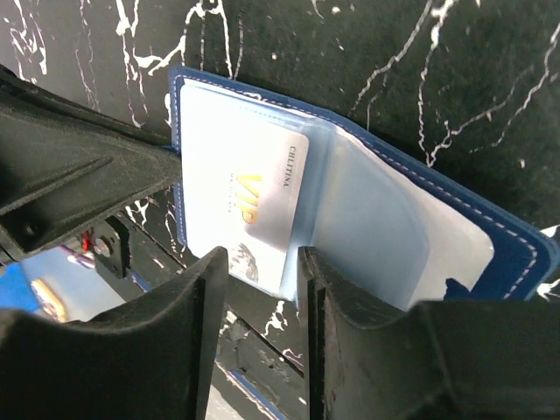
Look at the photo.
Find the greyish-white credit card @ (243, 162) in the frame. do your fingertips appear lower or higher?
lower
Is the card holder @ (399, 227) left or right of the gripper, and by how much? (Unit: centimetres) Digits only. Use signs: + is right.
+4.8
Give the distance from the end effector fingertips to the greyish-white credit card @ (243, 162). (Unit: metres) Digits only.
0.039
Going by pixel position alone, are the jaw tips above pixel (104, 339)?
yes
